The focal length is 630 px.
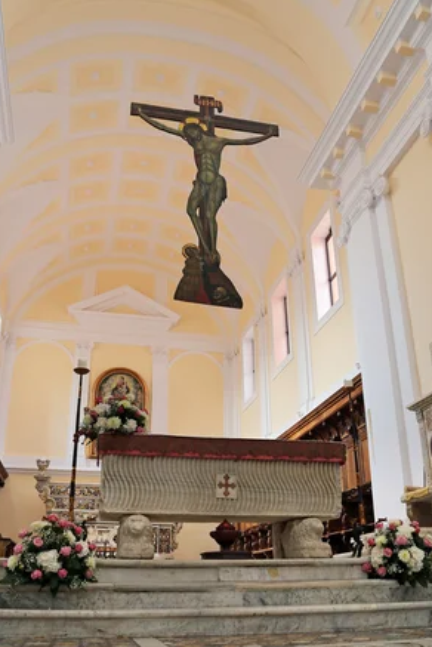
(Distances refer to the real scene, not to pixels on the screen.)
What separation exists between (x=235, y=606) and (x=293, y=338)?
10255mm

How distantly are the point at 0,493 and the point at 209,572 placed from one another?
12627mm

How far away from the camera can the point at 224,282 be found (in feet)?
23.4

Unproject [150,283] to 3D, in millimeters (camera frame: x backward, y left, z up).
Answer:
(-20008, 2090, 1259)

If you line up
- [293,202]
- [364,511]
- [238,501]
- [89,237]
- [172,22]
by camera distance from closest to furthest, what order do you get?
[238,501] → [364,511] → [172,22] → [293,202] → [89,237]

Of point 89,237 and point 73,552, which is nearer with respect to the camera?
point 73,552

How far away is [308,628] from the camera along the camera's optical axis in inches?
160

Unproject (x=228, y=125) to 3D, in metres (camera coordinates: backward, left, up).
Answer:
(-7.86, -0.15, 2.44)

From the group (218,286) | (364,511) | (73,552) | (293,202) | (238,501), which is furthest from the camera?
(293,202)

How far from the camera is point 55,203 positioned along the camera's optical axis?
15.9 metres

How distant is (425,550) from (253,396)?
12.5 metres

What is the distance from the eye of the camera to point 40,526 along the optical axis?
448 cm

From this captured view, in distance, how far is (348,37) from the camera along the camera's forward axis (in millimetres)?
10539

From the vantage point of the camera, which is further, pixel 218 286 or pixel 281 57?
pixel 281 57

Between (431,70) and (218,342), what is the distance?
12.4 m

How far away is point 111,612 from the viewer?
13.4 ft

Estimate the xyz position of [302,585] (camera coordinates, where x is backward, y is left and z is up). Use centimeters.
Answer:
(-455, -64, -193)

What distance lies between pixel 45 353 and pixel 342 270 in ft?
31.9

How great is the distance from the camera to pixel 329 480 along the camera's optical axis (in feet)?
20.2

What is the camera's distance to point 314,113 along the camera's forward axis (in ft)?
41.1

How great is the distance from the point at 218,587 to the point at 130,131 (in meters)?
12.0

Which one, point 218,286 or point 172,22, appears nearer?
point 218,286

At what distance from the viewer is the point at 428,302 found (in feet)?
27.2
